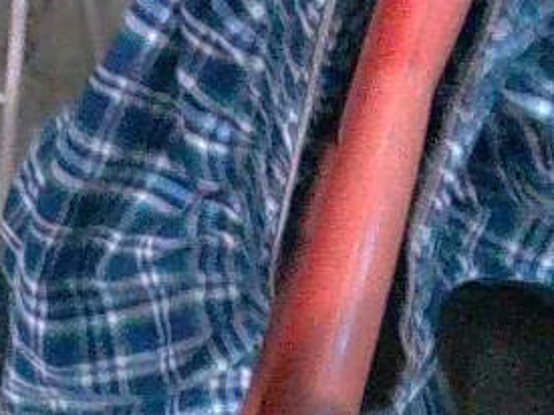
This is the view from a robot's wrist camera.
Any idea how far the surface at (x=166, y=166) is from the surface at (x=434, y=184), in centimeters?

11.0 centimetres

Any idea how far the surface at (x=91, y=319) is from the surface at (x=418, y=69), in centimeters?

14.1 centimetres

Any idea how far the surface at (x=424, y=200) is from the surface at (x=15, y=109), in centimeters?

104.0 centimetres

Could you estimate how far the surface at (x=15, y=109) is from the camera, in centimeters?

108.1 centimetres

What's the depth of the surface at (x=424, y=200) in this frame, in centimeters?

12.1 centimetres

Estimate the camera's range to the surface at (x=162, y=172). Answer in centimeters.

21.9 centimetres

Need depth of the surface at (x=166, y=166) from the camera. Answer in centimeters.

21.9 centimetres

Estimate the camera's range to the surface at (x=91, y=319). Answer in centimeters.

22.3 centimetres

